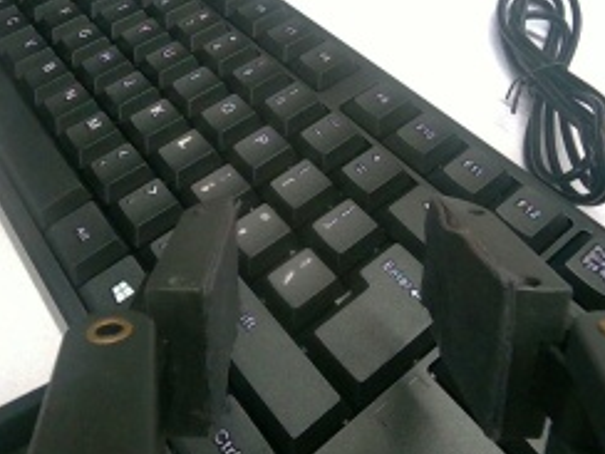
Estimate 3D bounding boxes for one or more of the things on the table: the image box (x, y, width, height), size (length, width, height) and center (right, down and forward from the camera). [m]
1. black plastic object: [422, 196, 148, 243]; [0.047, 0.014, 0.064]; [0.035, 0.023, 0.118] m

